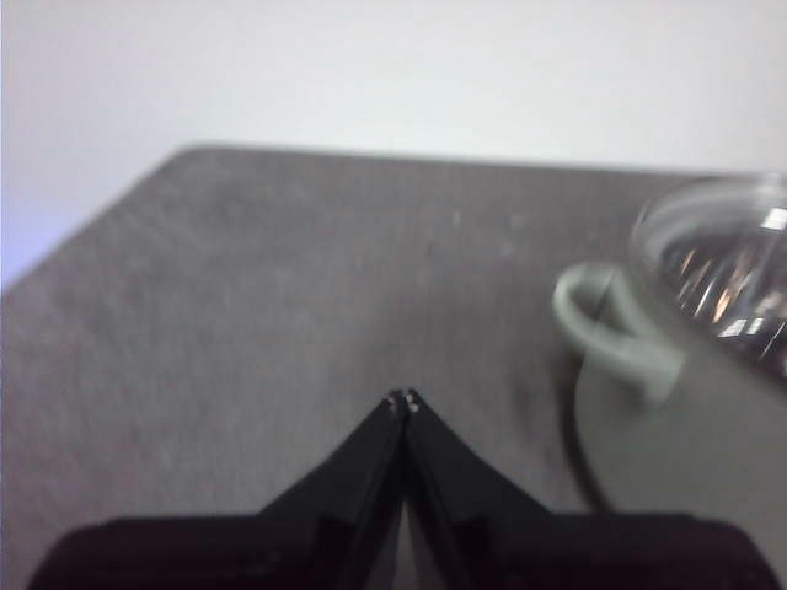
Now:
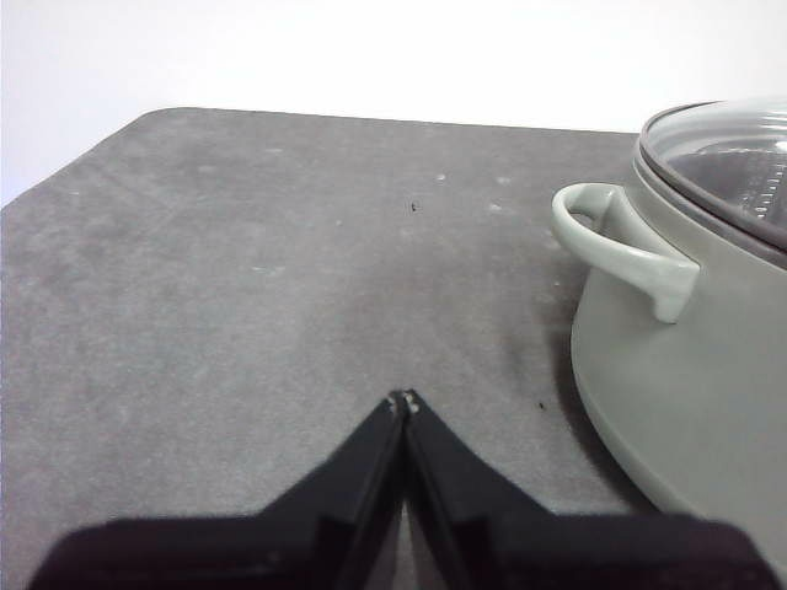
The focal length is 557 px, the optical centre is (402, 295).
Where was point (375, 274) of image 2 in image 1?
[392, 321]
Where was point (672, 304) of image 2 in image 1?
[654, 395]
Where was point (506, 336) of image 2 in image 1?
[513, 387]
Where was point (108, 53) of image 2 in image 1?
[144, 91]
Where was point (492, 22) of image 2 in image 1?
[509, 67]
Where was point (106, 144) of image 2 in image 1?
[142, 182]
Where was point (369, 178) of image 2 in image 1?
[388, 220]
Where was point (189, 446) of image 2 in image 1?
[222, 492]
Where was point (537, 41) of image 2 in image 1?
[553, 84]
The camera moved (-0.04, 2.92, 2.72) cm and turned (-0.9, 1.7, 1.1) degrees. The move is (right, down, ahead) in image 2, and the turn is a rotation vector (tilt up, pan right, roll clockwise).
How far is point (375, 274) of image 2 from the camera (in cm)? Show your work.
Match in image 1: (392, 321)
Lens distortion: small
With the camera's turn undone = (392, 321) rotated by (0.9, -1.7, -1.1) degrees = (376, 313)
Disparity in y = 313 - 274 = 39 px
Pixels from centre = 313 - 295 = 18 px
Depth = (focal length * move down - pixels from centre * move ahead) / disparity = (557 * 2.92 - 18 * 2.72) / 39 = (1626.44 - 48.96) / 39 = 1577.48 / 39 = 40.4 cm
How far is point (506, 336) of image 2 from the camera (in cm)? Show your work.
Match in image 1: (513, 387)
Lens distortion: small
With the camera's turn undone = (513, 387) rotated by (0.9, -1.7, -1.1) degrees = (497, 376)
Disparity in y = 376 - 336 = 40 px
Pixels from centre = 376 - 295 = 81 px
Depth = (focal length * move down - pixels from centre * move ahead) / disparity = (557 * 2.92 - 81 * 2.72) / 40 = (1626.44 - 220.32) / 40 = 1406.12 / 40 = 35.2 cm
